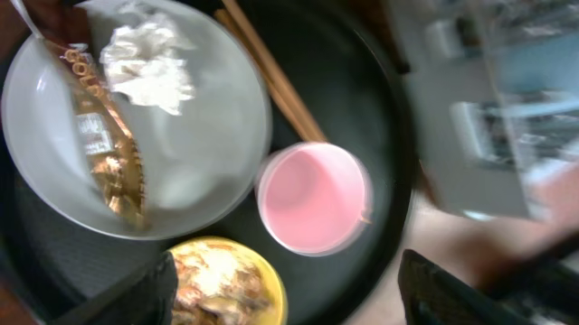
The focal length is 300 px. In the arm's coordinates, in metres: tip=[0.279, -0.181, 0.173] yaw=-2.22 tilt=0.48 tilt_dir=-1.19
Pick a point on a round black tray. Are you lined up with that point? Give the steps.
Round black tray: at (65, 262)
Where the gripper would land: (240, 192)
Offset right in the image ≈ -0.139 m
Offset up in the image ≈ -0.055 m
Image right, in the arm's axes = (cos(yaw), sin(yaw)) = (cos(-2.22), sin(-2.22)) = (-0.605, -0.797)
Image up, in the arm's axes = (-sin(yaw), cos(yaw)) = (0.797, -0.605)
Move = offset right × image right + offset up × image up = -0.139 × (-0.605, -0.797) + (-0.055) × (0.797, -0.605) = (0.040, 0.144) m
New position = tip + move = (0.279, -0.181) + (0.040, 0.144) = (0.319, -0.037) m
Distance to move = √(0.040² + 0.144²) = 0.149 m
Lined up (within 0.02 m)? 0.149 ≥ 0.02, so no
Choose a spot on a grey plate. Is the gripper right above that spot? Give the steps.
Grey plate: at (204, 147)
Where the gripper would land: (240, 192)
Offset right in the image ≈ -0.030 m
Offset up in the image ≈ 0.039 m
Image right, in the arm's axes = (cos(yaw), sin(yaw)) = (cos(-2.22), sin(-2.22)) = (-0.605, -0.797)
Image up, in the arm's axes = (-sin(yaw), cos(yaw)) = (0.797, -0.605)
Move = offset right × image right + offset up × image up = -0.030 × (-0.605, -0.797) + 0.039 × (0.797, -0.605) = (0.049, 0.000) m
New position = tip + move = (0.279, -0.181) + (0.049, 0.000) = (0.328, -0.181) m
Distance to move = √(0.049² + 0.000²) = 0.049 m
Lined up (within 0.02 m)? 0.049 ≥ 0.02, so no
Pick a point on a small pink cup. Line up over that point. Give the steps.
Small pink cup: at (314, 186)
Where the gripper would land: (240, 192)
Offset right in the image ≈ 0.066 m
Offset up in the image ≈ 0.005 m
Image right, in the arm's axes = (cos(yaw), sin(yaw)) = (cos(-2.22), sin(-2.22)) = (-0.605, -0.797)
Image up, in the arm's axes = (-sin(yaw), cos(yaw)) = (0.797, -0.605)
Move = offset right × image right + offset up × image up = 0.066 × (-0.605, -0.797) + 0.005 × (0.797, -0.605) = (-0.036, -0.056) m
New position = tip + move = (0.279, -0.181) + (-0.036, -0.056) = (0.243, -0.237) m
Distance to move = √((-0.036)² + (-0.056)²) = 0.067 m
Lined up before moving (within 0.02 m)? 0.067 ≥ 0.02, so no
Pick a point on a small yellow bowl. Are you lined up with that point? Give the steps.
Small yellow bowl: at (272, 311)
Where the gripper would land: (240, 192)
Offset right in the image ≈ 0.027 m
Offset up in the image ≈ -0.105 m
Image right, in the arm's axes = (cos(yaw), sin(yaw)) = (cos(-2.22), sin(-2.22)) = (-0.605, -0.797)
Image up, in the arm's axes = (-sin(yaw), cos(yaw)) = (0.797, -0.605)
Move = offset right × image right + offset up × image up = 0.027 × (-0.605, -0.797) + (-0.105) × (0.797, -0.605) = (-0.100, 0.042) m
New position = tip + move = (0.279, -0.181) + (-0.100, 0.042) = (0.179, -0.139) m
Distance to move = √((-0.100)² + 0.042²) = 0.108 m
Lined up (within 0.02 m)? 0.108 ≥ 0.02, so no
